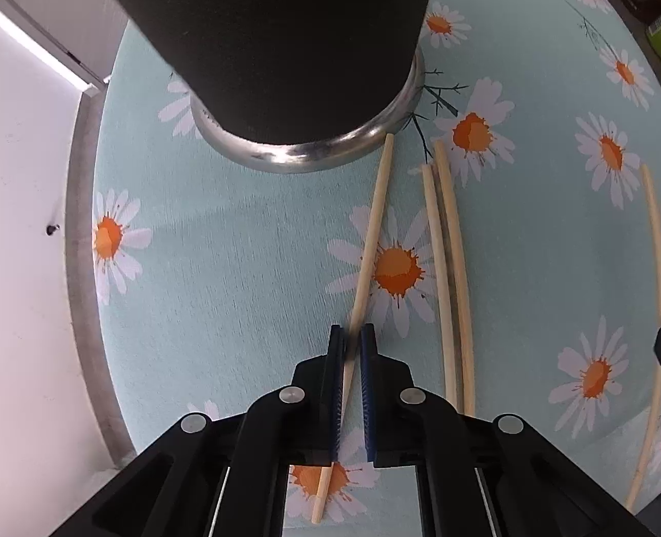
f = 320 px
Q: depth check: the black holder at <271, 16> beyond the spot at pixel <162, 200>? Answer yes or no.
A: No
Q: Give an estimate of the distance between the black holder at <271, 16> and the spot at pixel <524, 170>.
A: 131 mm
Q: need distance the spot at pixel <541, 176> to the spot at pixel <162, 200>
A: 189 mm
Q: Depth reading at the spot at pixel <524, 170>?
A: 128 mm
Q: please estimate depth for the spot at pixel <366, 260>
A: 131 mm
Q: Which one is more in the foreground, the spot at pixel <374, 455> or the spot at pixel <541, 176>?
A: The spot at pixel <374, 455>
Q: The spot at pixel <234, 160>: less than 200 mm from camera? Answer yes or no.
A: Yes
